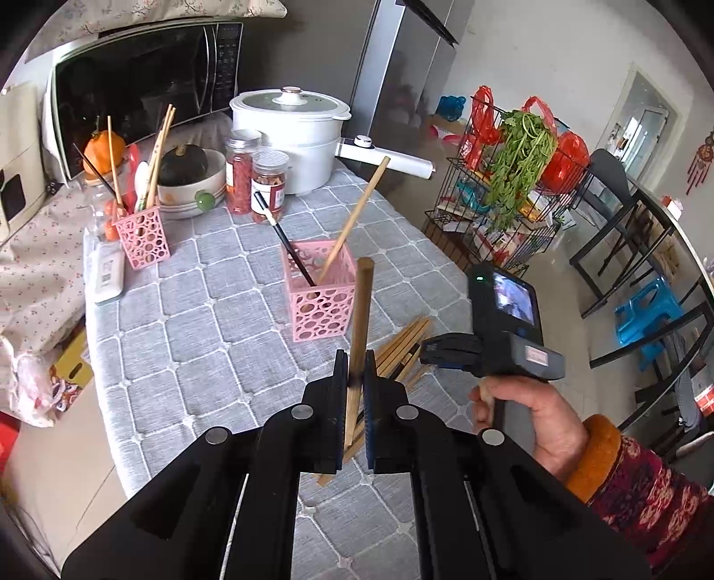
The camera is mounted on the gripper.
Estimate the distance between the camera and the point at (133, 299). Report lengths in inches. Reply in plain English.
11.6 inches from the camera.
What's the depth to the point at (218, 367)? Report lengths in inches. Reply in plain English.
Roughly 11.1 inches from the viewpoint.
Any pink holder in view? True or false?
true
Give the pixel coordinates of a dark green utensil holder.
I don't see the dark green utensil holder anywhere in the frame.
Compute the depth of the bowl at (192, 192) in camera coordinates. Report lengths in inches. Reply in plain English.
Roughly 14.6 inches.
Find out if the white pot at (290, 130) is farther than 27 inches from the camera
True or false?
false
